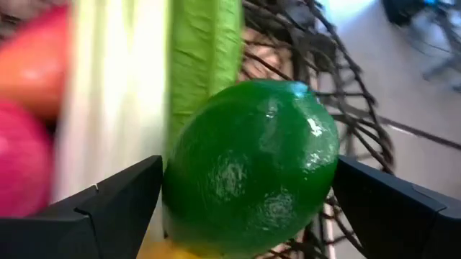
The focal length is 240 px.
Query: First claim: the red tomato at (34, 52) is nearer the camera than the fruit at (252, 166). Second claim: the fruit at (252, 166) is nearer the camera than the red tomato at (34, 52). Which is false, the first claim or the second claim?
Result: the first claim
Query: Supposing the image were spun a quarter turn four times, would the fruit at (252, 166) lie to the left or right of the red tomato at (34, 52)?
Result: right
